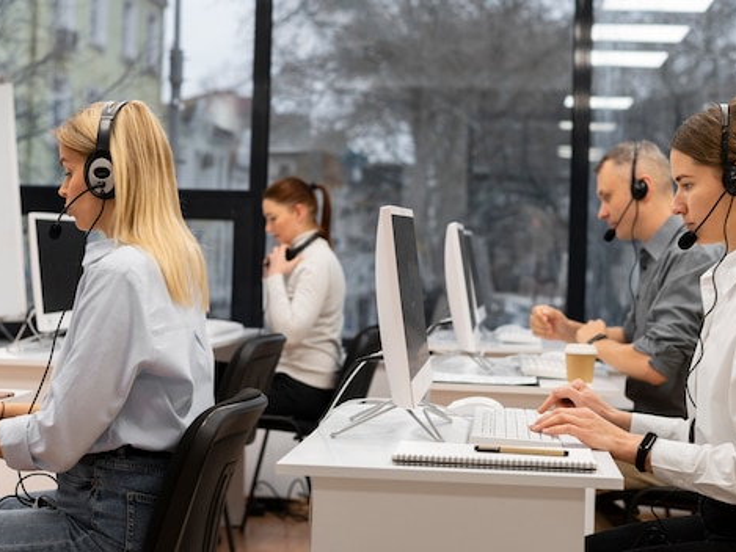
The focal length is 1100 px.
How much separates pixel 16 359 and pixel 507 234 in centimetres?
245

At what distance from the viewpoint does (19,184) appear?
486 cm

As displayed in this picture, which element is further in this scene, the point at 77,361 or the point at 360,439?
the point at 360,439

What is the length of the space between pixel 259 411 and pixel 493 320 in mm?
3369

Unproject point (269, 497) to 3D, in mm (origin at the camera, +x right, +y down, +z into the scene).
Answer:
(-414, 931, 4598)

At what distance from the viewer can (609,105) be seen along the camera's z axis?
16.3 feet

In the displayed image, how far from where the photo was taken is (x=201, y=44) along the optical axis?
198 inches

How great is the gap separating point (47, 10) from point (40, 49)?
0.60ft

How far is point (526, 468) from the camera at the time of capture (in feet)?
5.57

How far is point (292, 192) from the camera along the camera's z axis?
4.22m

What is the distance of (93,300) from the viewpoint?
170 cm

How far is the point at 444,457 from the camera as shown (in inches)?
67.5

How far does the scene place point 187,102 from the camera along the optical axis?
196 inches

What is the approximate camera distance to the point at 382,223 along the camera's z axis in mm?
1930

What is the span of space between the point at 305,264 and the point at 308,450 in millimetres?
2274

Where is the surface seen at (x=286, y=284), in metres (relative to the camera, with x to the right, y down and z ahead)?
(-0.31, 0.03, 4.19)

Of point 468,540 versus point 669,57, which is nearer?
point 468,540

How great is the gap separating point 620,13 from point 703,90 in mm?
506

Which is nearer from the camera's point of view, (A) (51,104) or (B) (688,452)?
(B) (688,452)

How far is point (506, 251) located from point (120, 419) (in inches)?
136

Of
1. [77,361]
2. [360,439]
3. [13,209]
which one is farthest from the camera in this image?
[13,209]

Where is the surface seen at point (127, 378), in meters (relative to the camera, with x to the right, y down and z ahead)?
(-0.37, 0.16, 1.67)

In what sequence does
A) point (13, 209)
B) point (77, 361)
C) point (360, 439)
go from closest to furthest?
point (77, 361) < point (360, 439) < point (13, 209)
